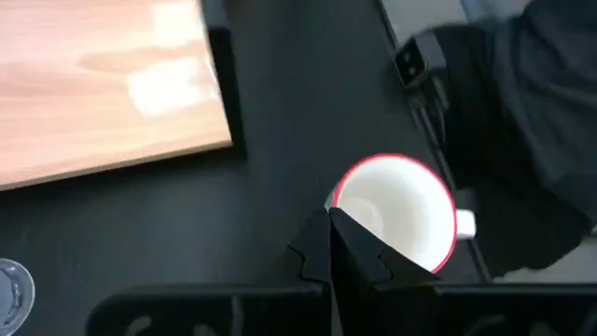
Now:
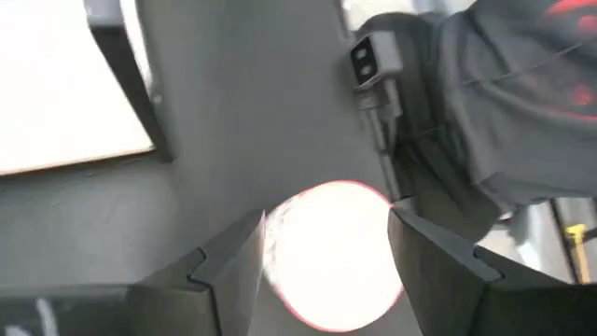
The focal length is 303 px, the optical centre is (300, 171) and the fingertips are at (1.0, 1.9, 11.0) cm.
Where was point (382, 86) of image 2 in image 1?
[429, 84]
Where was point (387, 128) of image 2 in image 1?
[438, 122]
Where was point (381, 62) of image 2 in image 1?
[426, 61]
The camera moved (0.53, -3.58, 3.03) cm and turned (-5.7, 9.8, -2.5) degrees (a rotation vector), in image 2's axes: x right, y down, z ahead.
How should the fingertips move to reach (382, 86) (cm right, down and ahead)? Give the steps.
Match in image 1: (429, 84)
Lens distortion: small
Corrected for the turn = (429, 84) rotated by (5.7, -9.8, 2.5) degrees = (379, 61)
Parallax in y = 61 − 86 = -25 px
Pixels from centre = 61 − 171 = -110 px
Depth = (focal length × move down − pixels from centre × move ahead) ÷ parallax = (303 × (-3.58) − (-110) × 3.03) ÷ (-25) = (-1084.74 − (-333.3)) ÷ (-25) = -751.44 ÷ (-25) = 30.1 cm
Right of the camera = (x − centre x) × depth ÷ focal length = (382 − 300) × 30.1 ÷ 303 = 8.1 cm
Down from the camera = (y − centre y) × depth ÷ focal length = (86 − 171) × 30.1 ÷ 303 = -8.4 cm
Offset = (right, down, depth) − fingertips = (8.1, -8.4, 30.1) − (1.0, 1.9, 11.0) = (7.1, -10.3, 19.1) cm
Between the fingers? no
